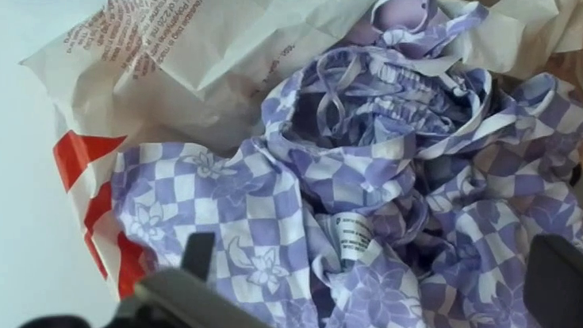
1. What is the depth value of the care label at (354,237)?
about 10.7 inches
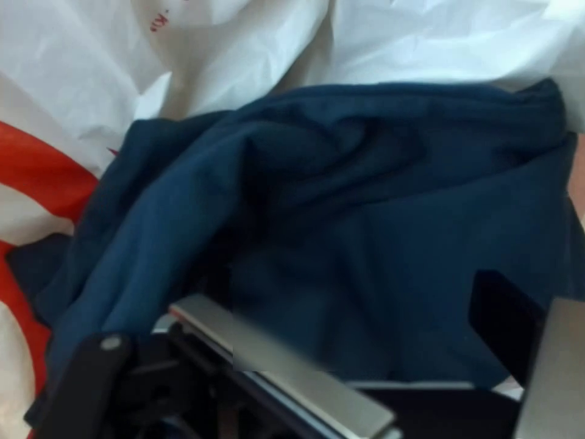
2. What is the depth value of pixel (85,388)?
about 3.5 inches
